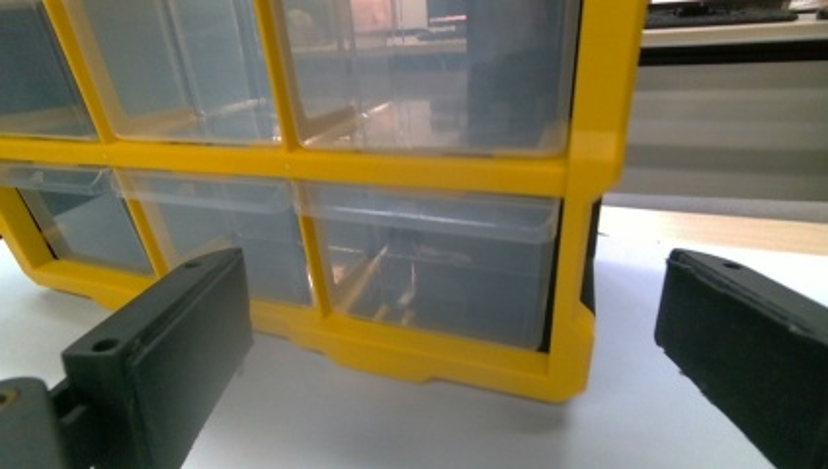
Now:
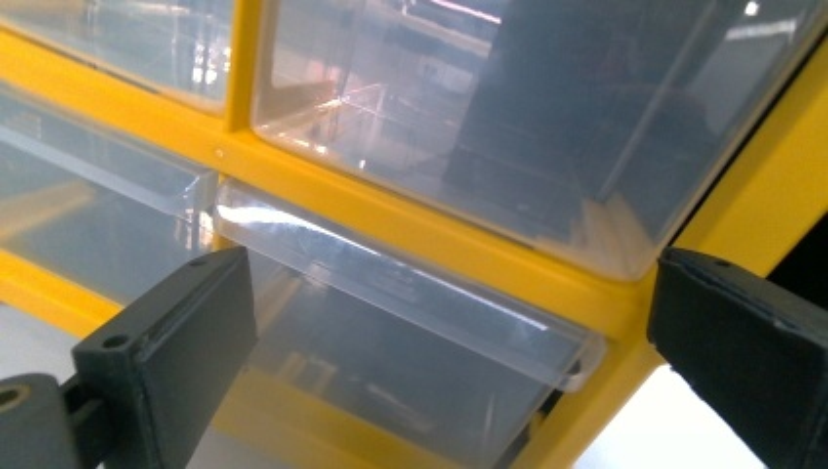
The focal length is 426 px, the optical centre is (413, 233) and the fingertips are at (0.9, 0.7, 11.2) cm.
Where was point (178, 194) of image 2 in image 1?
[273, 200]
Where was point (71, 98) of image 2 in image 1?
[203, 167]
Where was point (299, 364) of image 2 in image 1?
[386, 310]
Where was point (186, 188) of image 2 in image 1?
[275, 195]
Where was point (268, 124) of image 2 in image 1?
[310, 139]
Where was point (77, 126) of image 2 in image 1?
[212, 182]
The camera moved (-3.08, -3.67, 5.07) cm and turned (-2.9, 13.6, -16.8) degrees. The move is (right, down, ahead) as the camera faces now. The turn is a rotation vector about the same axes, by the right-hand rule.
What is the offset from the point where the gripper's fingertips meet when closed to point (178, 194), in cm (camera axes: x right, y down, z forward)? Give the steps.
Match in image 1: (273, 200)
Lens distortion: small
With the camera's turn undone = (273, 200) rotated by (2.9, -13.6, 16.8) degrees = (171, 114)
Parallax in y = 114 − 194 = -80 px
Pixels from centre = 114 − 233 = -119 px
Depth = (focal length × move down − pixels from centre × move ahead) ÷ parallax = (426 × (-3.67) − (-119) × 5.07) ÷ (-80) = (-1563.42 − (-603.33)) ÷ (-80) = -960.09 ÷ (-80) = 12.0 cm
Right of the camera = (x − centre x) × depth ÷ focal length = (178 − 413) × 12.0 ÷ 426 = -6.6 cm
Down from the camera = (y − centre y) × depth ÷ focal length = (194 − 233) × 12.0 ÷ 426 = -1.1 cm
From the fingertips = (right, down, depth) − fingertips = (-6.6, -1.1, 12.0) − (0.9, 0.7, 11.2) = (-7.5, -1.8, 0.8) cm
Between the fingers? no
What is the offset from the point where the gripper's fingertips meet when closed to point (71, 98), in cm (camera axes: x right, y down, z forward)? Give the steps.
Match in image 1: (203, 167)
Lens distortion: small
With the camera's turn undone = (203, 167) rotated by (2.9, -13.6, 16.8) degrees = (94, 48)
Parallax in y = 48 − 98 = -50 px
Pixels from centre = 48 − 233 = -185 px
Depth = (focal length × move down − pixels from centre × move ahead) ÷ parallax = (426 × (-3.67) − (-185) × 5.07) ÷ (-50) = (-1563.42 − (-937.95)) ÷ (-50) = -625.47 ÷ (-50) = 12.5 cm
Right of the camera ≈ -10.2 cm
Down from the camera ≈ -4.0 cm
From the fingertips = (right, down, depth) − fingertips = (-10.2, -4.0, 12.5) − (0.9, 0.7, 11.2) = (-11.1, -4.7, 1.3) cm
Between the fingers? no
